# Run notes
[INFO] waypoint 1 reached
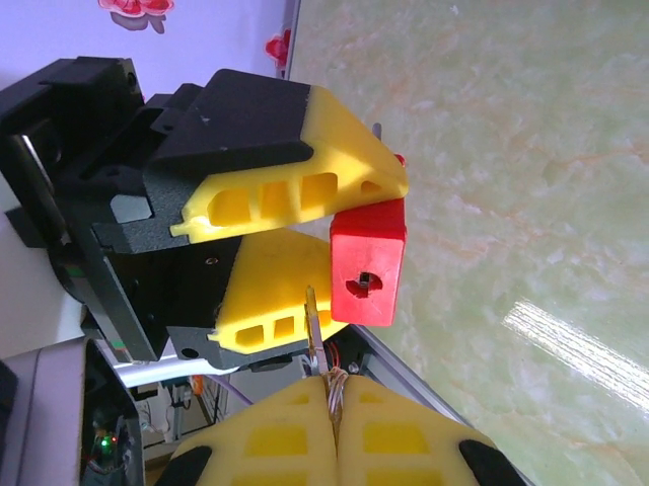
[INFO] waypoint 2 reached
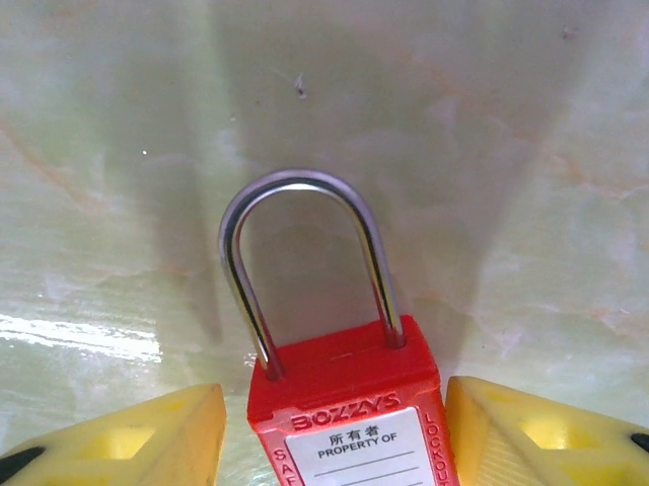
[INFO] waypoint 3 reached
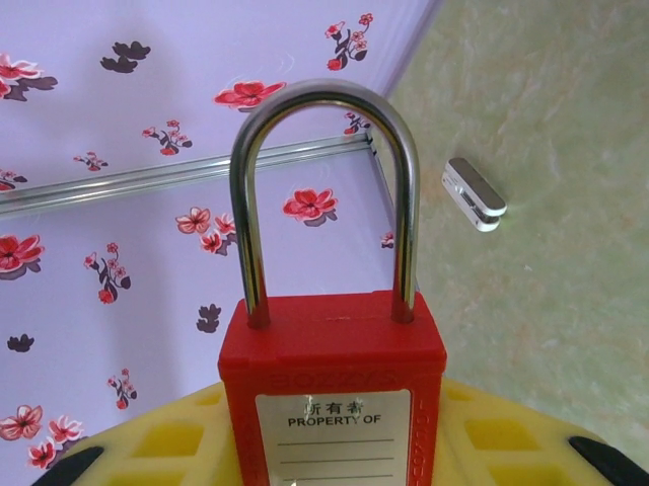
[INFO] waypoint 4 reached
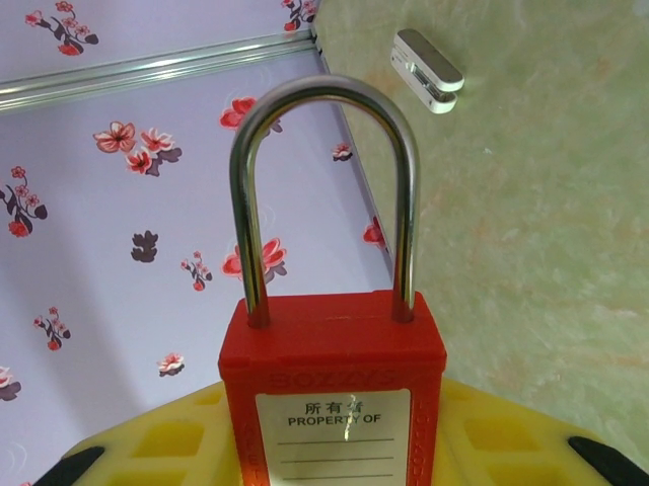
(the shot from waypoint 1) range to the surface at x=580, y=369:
29 cm
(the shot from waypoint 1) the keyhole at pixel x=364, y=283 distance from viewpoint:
12 cm
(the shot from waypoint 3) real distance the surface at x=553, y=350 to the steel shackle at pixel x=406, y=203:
46 cm
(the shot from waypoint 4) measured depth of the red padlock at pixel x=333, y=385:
7 cm
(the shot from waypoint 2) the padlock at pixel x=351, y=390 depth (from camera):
8 cm
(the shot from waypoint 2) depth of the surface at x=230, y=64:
7 cm
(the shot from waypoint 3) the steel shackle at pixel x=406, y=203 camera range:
7 cm
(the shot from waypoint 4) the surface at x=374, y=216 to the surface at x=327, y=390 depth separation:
73 cm
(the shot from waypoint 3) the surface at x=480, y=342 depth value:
58 cm
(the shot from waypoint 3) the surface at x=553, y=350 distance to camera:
44 cm
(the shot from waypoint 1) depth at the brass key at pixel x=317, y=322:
11 cm
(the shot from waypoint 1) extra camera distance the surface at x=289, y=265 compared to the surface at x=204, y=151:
6 cm
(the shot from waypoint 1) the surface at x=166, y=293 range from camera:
13 cm
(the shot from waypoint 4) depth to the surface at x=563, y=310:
37 cm
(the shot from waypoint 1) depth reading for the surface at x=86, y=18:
54 cm
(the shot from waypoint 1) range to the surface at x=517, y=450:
33 cm
